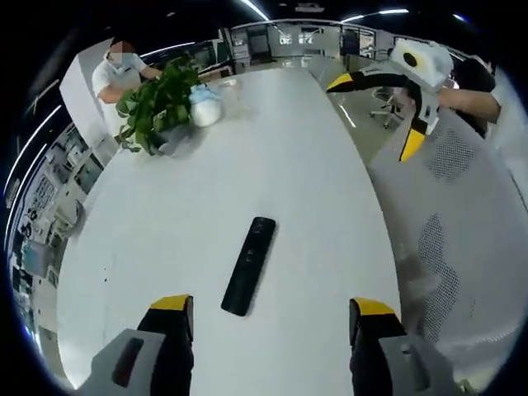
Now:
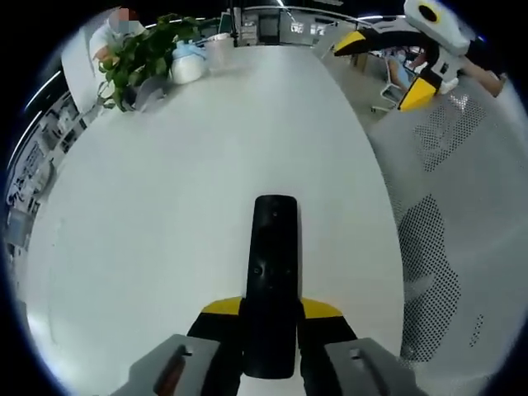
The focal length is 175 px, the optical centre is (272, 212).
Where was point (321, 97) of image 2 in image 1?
[328, 136]
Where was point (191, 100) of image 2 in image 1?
[221, 147]
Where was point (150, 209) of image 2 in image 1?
[222, 247]
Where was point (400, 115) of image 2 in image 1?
[390, 150]
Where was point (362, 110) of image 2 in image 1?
[361, 116]
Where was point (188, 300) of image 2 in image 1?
[267, 301]
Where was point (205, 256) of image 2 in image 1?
[273, 272]
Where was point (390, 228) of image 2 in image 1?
[385, 238]
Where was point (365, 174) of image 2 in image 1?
[366, 203]
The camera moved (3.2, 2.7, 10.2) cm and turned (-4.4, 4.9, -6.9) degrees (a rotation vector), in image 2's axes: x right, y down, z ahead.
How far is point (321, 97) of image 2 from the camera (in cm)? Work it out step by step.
Match in image 1: (328, 136)
Lens distortion: too large to triangulate
Depth by eye ≈ 29.0 cm
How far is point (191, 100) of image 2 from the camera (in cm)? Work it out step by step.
Match in image 1: (221, 147)
Lens distortion: too large to triangulate
Depth by eye ≈ 30.0 cm
